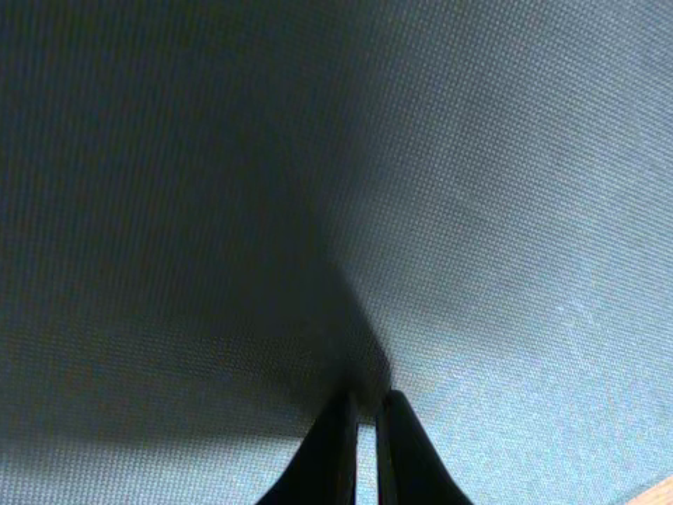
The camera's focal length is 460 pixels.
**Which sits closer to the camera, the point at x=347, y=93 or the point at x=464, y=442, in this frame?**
The point at x=347, y=93

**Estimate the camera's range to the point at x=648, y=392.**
0.100 m

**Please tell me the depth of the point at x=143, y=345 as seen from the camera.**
0.079 m

